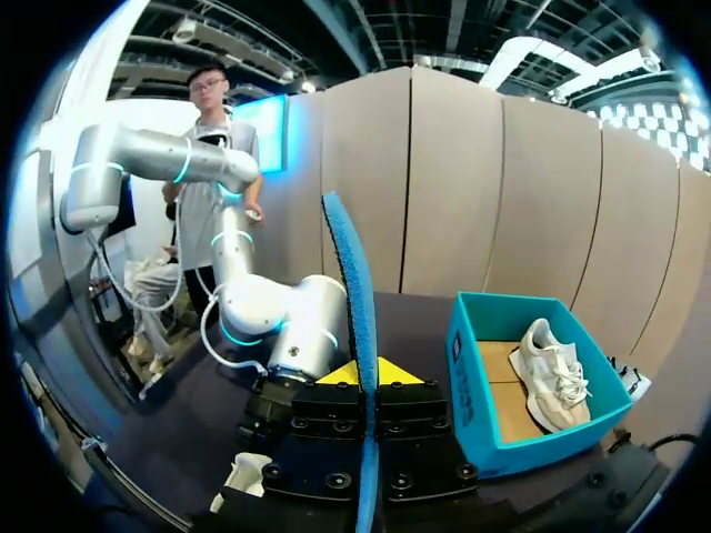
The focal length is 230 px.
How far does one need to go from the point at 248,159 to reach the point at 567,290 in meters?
2.042

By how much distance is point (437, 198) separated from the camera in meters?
1.380

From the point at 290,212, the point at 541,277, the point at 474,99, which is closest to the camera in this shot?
the point at 474,99

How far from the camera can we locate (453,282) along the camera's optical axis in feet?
5.462

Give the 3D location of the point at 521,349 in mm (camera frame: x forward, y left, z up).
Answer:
(424, -337, -170)

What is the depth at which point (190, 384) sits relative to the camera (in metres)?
0.360

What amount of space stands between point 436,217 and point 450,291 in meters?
0.594

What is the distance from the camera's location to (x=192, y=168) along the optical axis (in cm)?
34.9

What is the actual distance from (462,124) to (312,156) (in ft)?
3.798

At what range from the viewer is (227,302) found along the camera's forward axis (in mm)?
327

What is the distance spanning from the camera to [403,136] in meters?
1.223

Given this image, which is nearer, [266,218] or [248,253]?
[248,253]

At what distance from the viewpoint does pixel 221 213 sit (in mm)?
466

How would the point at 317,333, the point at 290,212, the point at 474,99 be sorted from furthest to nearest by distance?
the point at 290,212
the point at 474,99
the point at 317,333

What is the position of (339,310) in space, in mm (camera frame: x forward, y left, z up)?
(403, 54, -65)

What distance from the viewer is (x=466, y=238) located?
5.007ft

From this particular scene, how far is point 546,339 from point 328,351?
0.465 metres

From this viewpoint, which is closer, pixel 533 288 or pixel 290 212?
pixel 533 288

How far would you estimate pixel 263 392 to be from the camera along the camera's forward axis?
0.267 meters

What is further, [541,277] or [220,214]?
[541,277]

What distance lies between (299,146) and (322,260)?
1004 mm

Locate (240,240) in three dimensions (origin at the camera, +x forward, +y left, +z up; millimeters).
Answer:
(448, 282, 71)

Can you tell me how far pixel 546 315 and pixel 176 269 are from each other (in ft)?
6.990
